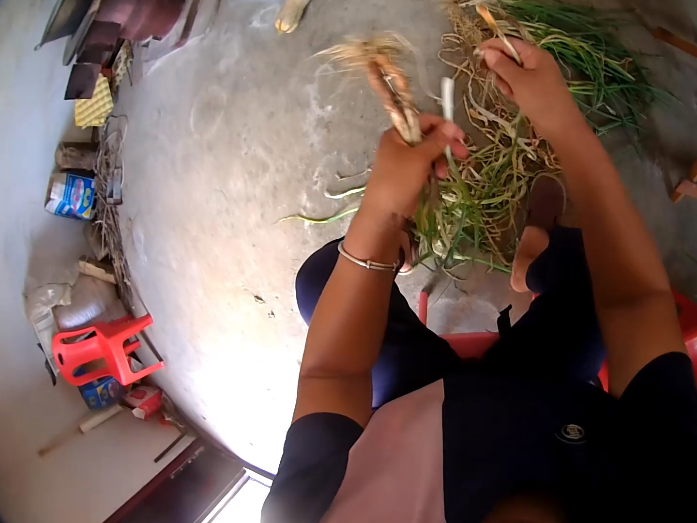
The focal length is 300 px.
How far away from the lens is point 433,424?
0.258 m

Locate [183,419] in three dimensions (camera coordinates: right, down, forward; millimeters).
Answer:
(-1141, 1055, 1578)

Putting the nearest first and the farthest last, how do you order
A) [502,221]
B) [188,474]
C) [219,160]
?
1. [502,221]
2. [219,160]
3. [188,474]

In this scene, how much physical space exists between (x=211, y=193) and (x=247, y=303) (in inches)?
17.48

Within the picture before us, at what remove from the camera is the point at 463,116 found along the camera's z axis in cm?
65.9

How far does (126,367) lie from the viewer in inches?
47.43

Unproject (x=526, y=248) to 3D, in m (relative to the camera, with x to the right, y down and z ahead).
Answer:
(0.422, -0.031, 0.616)

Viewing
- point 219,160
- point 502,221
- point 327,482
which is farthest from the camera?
point 219,160

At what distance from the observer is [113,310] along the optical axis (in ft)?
5.065

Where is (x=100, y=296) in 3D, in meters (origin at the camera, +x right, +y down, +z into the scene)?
(-1.676, 0.239, 1.459)

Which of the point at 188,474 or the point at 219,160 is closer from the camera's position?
the point at 219,160

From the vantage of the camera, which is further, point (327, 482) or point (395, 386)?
point (395, 386)

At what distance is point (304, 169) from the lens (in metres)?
0.874

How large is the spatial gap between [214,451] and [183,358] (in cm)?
75.4

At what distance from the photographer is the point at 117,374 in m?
1.279

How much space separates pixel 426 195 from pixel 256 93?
0.848 meters

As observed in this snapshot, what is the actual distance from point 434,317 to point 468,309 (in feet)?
0.352

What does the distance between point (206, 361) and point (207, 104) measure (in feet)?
3.815

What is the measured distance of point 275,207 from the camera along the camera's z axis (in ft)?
3.054

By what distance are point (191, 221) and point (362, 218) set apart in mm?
1080

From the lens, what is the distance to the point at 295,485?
0.625ft

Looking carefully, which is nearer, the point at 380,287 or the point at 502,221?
the point at 380,287

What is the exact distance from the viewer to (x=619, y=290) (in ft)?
0.648
